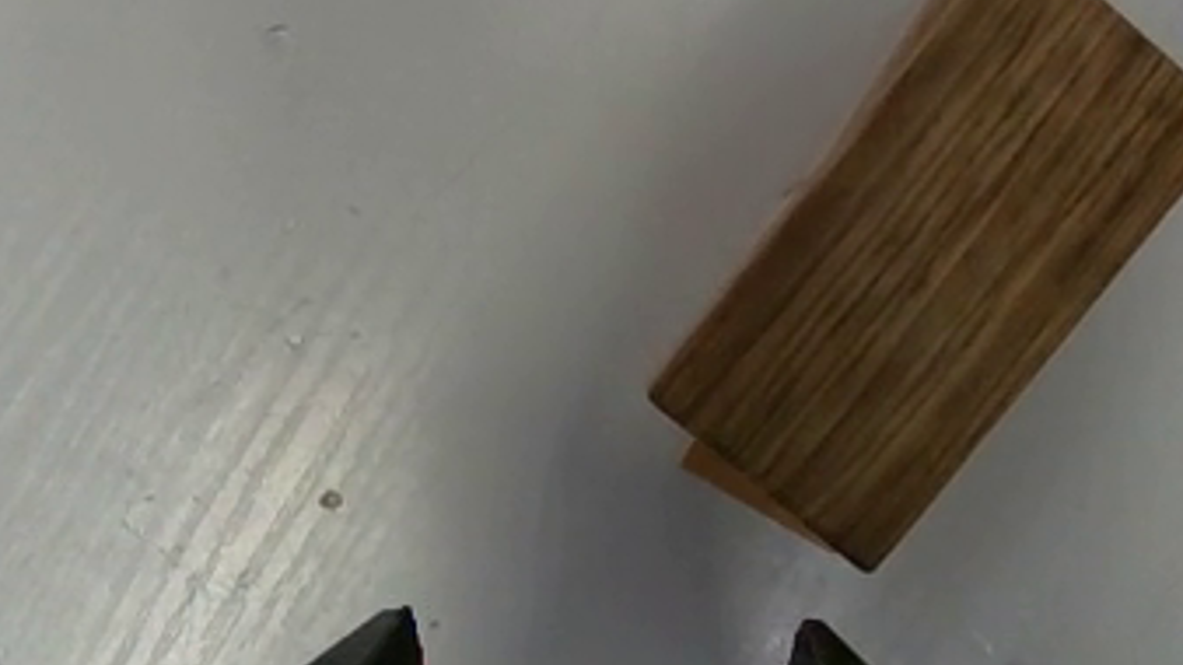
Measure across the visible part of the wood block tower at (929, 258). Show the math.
True span ≈ 2.9 cm
Edge pixels: (820, 170), (1048, 355)
Span in pixels = √((1048 - 820)² + (355 - 170)²) = 294 px
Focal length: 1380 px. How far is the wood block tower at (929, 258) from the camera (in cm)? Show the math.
Depth = focal length × true span / span in pixels = 1380 × 2.9 / 294 = 13.6 cm
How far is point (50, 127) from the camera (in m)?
0.186
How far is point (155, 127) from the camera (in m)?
0.187
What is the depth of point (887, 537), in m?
0.139
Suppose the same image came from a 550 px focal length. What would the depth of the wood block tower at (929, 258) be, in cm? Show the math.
Depth = focal length × true span / span in pixels = 550 × 2.9 / 294 = 5.4 cm
